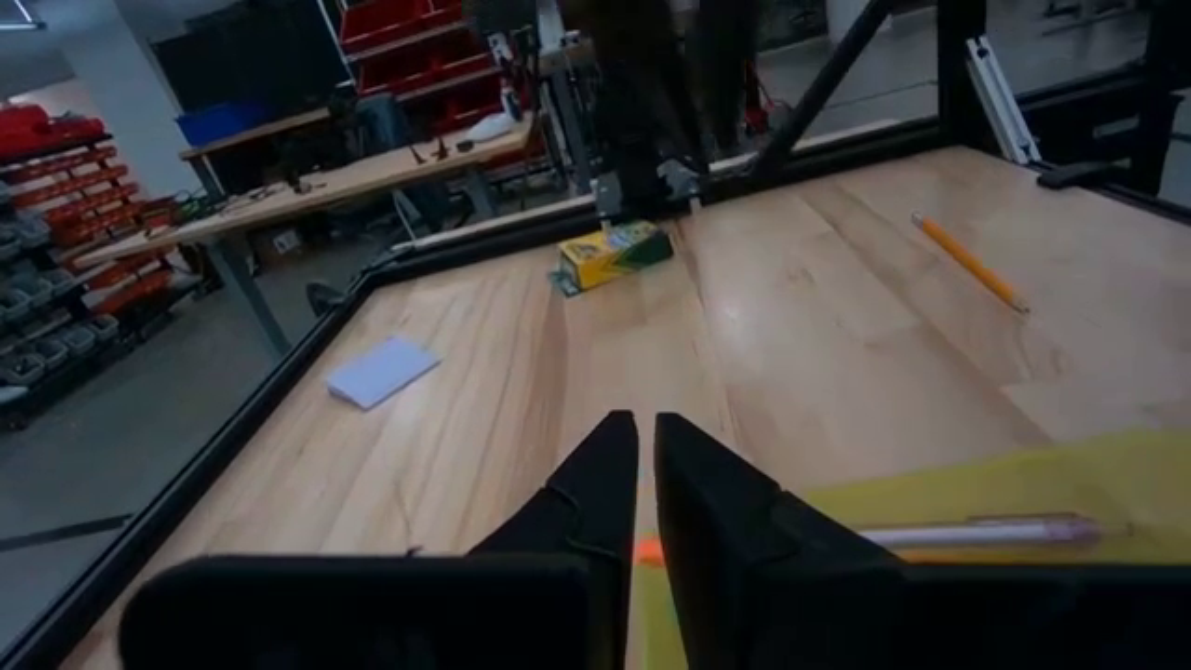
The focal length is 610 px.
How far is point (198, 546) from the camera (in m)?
0.39
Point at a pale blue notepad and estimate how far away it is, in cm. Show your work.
Pixel: (365, 380)
Edge pixels: (340, 396), (421, 350)
Size in pixels = √((421 − 340)² + (396 − 350)²) = 93 px
True size ≈ 8.2 cm
Distance = focal length × true size ÷ size in pixels = 610 × 8.2 ÷ 93 = 53.8 cm
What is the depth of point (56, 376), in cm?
357.7
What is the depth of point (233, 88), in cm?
441.7
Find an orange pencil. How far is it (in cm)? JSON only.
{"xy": [933, 229], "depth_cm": 50.0}
